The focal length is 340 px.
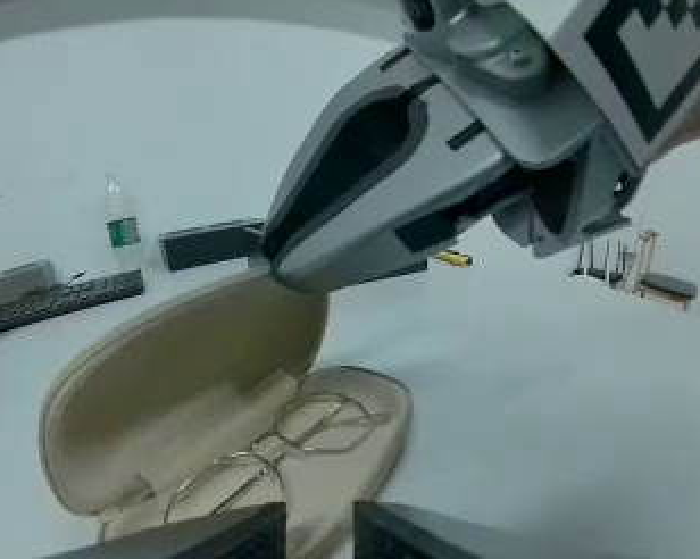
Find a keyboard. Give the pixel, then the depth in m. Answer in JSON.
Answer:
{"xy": [28, 298], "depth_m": 0.464}

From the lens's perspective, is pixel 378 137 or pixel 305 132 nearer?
pixel 378 137

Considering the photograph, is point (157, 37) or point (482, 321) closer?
point (482, 321)

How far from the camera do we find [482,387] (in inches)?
8.87

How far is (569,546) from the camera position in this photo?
0.105 metres

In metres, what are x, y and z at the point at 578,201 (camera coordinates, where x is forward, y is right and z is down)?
(0.106, 0.077, -0.028)

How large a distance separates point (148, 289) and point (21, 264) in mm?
377

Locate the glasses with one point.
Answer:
(276, 455)

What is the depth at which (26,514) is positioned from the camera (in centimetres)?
11.1

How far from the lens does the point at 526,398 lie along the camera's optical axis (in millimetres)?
209

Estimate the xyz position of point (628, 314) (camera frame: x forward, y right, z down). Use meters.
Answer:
(0.337, 0.318, 0.029)

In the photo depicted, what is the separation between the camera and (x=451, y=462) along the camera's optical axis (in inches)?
6.30

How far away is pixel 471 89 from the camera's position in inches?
4.26

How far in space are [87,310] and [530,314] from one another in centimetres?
60.5

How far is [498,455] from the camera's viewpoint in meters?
0.162

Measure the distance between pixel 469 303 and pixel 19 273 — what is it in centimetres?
77.3

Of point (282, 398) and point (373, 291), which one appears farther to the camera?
point (373, 291)

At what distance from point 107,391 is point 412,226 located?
5.12 inches

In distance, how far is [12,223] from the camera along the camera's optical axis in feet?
1.805
